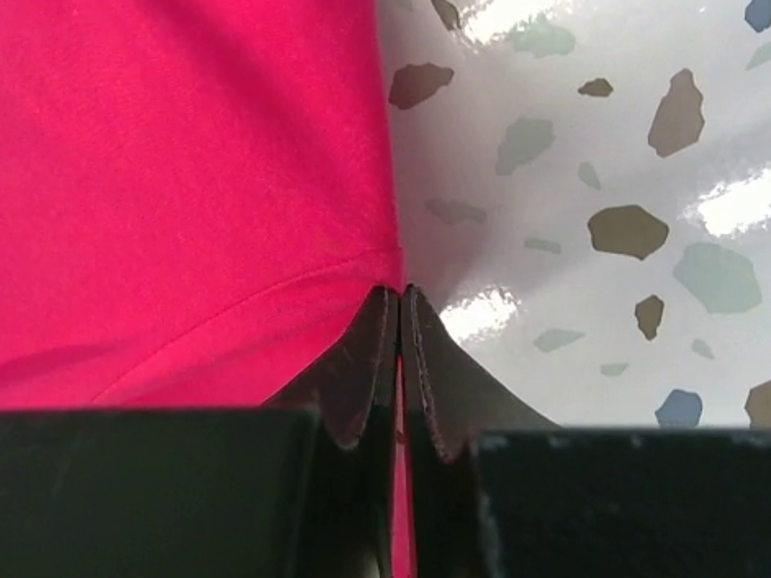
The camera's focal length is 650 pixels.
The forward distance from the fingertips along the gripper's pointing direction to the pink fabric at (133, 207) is 7.0 cm.
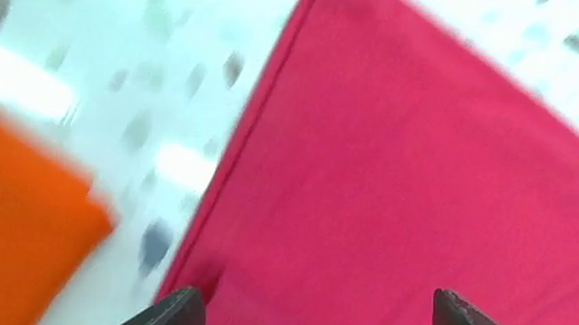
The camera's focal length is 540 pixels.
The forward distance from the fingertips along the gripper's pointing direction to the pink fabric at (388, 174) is 13.0 cm.
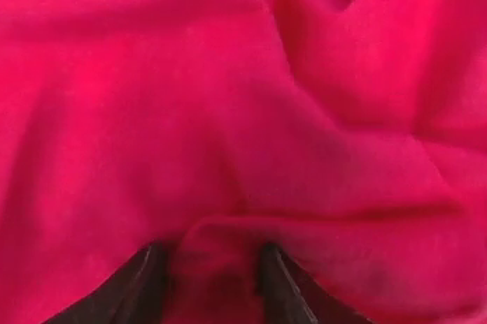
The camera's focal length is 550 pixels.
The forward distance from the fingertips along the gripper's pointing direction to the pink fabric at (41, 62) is 2.3 cm.
